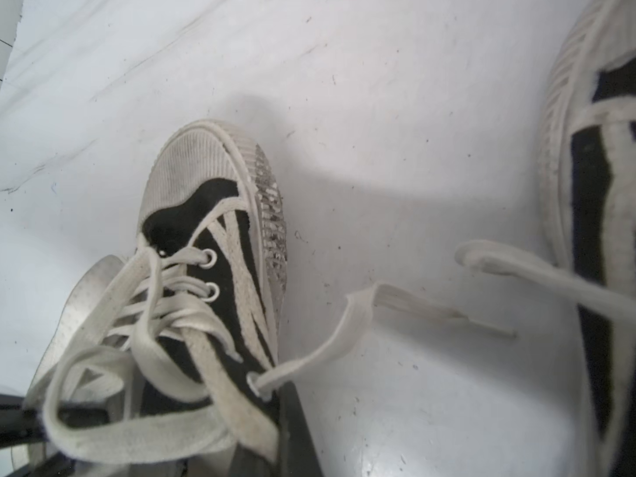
Less than 0.4 m from the camera: is that where pixel (304, 229) is? (yes/no)
Yes.

Am I right that pixel (486, 73) is closer to the camera than pixel (557, 432), or not? (yes/no)
No.

In terms of distance from the camera, by what margin does pixel (65, 140) exceed pixel (592, 163)?
0.184 m.

nearer the camera? pixel (447, 65) or pixel (608, 15)
Pixel (608, 15).

